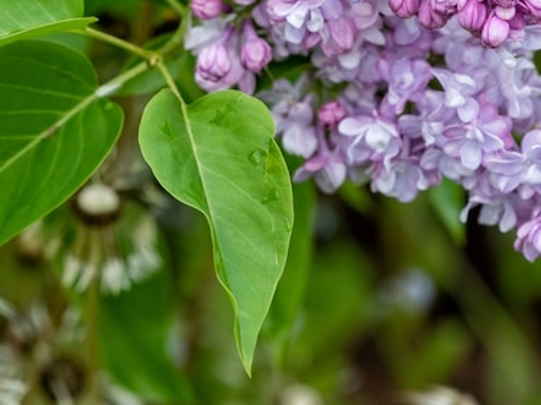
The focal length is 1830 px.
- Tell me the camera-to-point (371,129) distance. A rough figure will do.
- Roughly 480 mm
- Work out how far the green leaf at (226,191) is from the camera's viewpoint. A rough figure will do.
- Roughly 467 mm
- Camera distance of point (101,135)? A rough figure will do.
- Roughly 499 mm
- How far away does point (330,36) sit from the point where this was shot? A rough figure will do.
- Roughly 472 mm
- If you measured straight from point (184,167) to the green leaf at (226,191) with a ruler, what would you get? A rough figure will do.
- Roughly 13 mm
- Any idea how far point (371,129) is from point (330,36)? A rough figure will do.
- Roughly 28 mm
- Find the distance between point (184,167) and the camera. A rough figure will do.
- Roughly 471 mm
